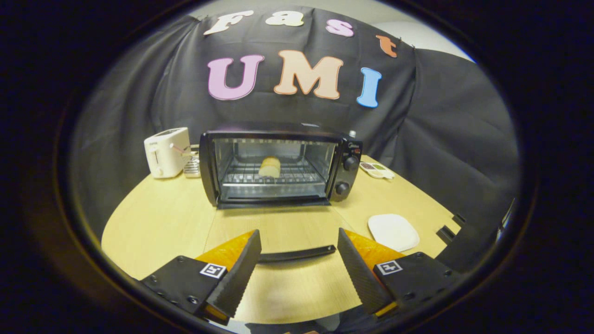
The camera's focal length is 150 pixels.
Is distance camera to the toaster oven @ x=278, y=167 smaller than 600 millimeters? yep
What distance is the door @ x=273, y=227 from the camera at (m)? about 0.284 meters
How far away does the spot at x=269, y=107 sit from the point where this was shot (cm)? about 66.3 centimeters
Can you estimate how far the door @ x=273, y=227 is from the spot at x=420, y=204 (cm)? about 51.1 centimeters
